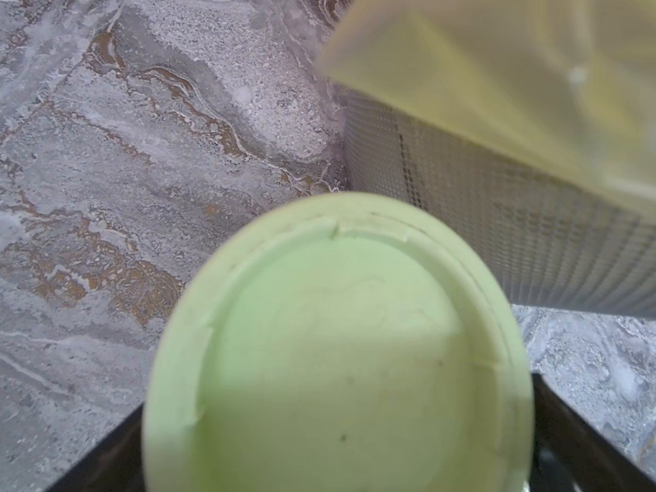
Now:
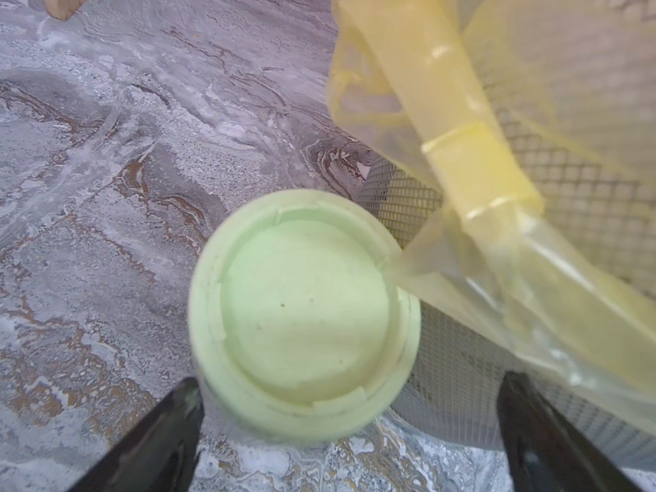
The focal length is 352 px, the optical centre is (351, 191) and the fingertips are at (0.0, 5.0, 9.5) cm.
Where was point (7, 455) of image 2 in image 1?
[45, 333]
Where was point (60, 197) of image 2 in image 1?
[31, 83]
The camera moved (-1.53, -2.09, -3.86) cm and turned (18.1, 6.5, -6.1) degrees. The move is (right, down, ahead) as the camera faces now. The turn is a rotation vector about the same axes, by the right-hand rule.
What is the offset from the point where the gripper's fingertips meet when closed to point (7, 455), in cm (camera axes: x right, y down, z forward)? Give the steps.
Same point in image 1: (45, 333)
Lens distortion: small
Corrected for the turn = (45, 333) rotated by (-18.1, -6.5, 6.1) degrees = (-138, 468)
Parallax in x = -138 − 7 = -145 px
Pixels from centre = -138 − 351 = -489 px
Depth = (focal length × move right − pixels from centre × move ahead) ÷ parallax = (352 × (-1.53) − (-489) × (-3.86)) ÷ (-145) = (-538.56 − 1887.54) ÷ (-145) = -2426.1 ÷ (-145) = 16.7 cm
Right of the camera ≈ -16.4 cm
Down from the camera ≈ 11.7 cm
Offset = (right, down, depth) − fingertips = (-16.4, 11.7, 16.7) − (0.0, 5.0, 9.5) = (-16.4, 6.7, 7.2) cm
Between the fingers? no
